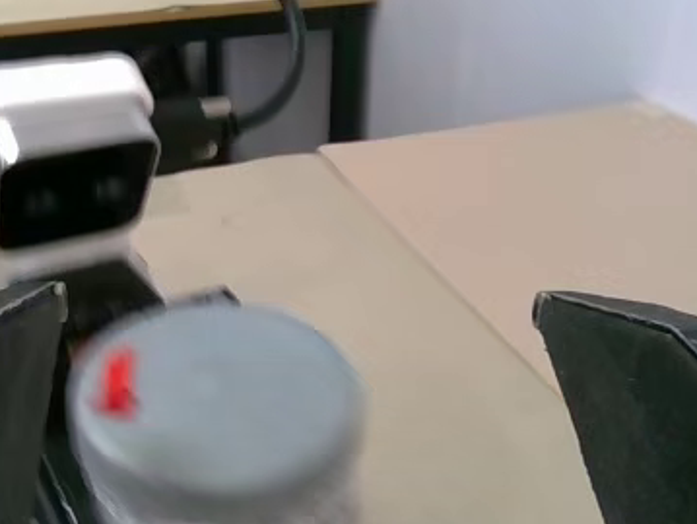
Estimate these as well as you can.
Q1. whether pixel 521,360 is farther from the viewer than pixel 226,383
A1. yes

Q2. please estimate depth for pixel 447,323
Answer in inches.
A2. 20.4 inches

Q3. please estimate depth for pixel 160,113
Answer in inches.
A3. 8.3 inches

